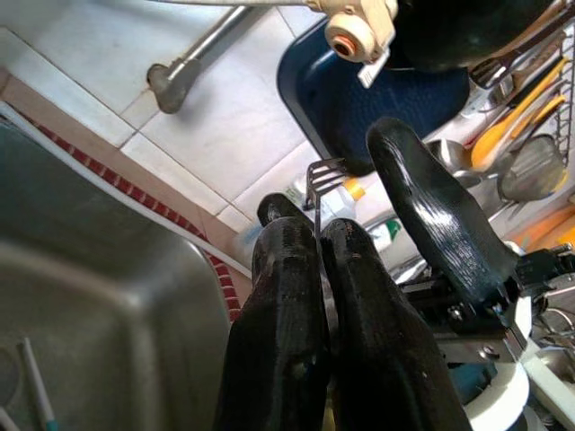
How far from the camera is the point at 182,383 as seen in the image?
43.7cm

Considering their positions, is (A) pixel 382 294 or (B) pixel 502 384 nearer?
(A) pixel 382 294

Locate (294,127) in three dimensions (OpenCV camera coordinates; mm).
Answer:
(5, -139, 560)

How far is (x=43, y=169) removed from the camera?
0.36 meters

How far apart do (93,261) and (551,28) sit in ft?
2.44

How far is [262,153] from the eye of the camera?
0.56m

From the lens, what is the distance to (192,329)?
0.47 m

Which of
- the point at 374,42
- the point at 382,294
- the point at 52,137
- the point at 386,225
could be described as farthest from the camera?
the point at 386,225

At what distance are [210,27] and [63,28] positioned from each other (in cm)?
15.0

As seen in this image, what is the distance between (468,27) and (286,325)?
435 millimetres

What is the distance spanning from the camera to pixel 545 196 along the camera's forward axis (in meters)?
0.88

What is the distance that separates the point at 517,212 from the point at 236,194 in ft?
2.49

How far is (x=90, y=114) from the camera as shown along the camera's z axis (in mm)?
428

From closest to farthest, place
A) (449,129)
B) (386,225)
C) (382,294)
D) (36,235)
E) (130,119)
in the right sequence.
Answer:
(382,294) < (36,235) < (130,119) < (449,129) < (386,225)

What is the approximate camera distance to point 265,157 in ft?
1.88

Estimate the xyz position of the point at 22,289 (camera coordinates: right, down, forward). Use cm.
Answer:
(-30.1, 8.1, 40.2)

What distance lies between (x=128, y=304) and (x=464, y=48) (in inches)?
21.02

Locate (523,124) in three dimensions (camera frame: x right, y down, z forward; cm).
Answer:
(46.3, -18.5, 71.7)

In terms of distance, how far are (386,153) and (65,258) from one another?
1.457 ft

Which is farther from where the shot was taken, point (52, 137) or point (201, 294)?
point (201, 294)

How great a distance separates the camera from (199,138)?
50.5cm

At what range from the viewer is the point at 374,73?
32.8 cm

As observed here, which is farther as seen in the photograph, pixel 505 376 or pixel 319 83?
pixel 319 83
